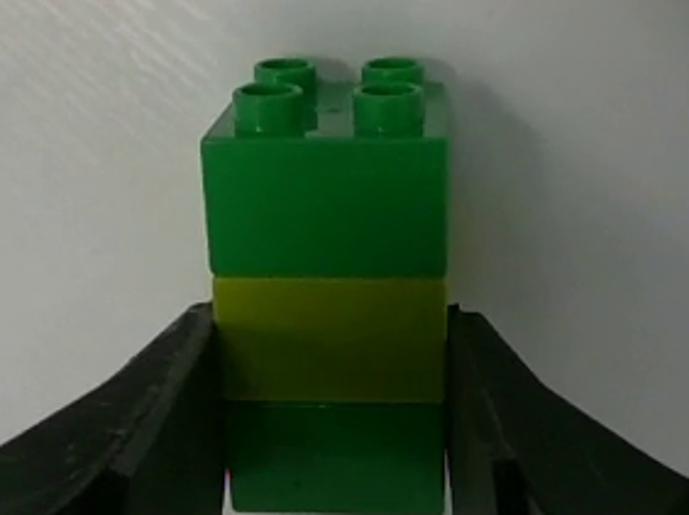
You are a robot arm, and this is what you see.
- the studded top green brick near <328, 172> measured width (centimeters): 3.1
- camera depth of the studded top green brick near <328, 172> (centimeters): 12.2
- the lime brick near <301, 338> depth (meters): 0.131
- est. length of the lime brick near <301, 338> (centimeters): 3.1
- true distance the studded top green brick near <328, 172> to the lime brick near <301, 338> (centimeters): 2.5
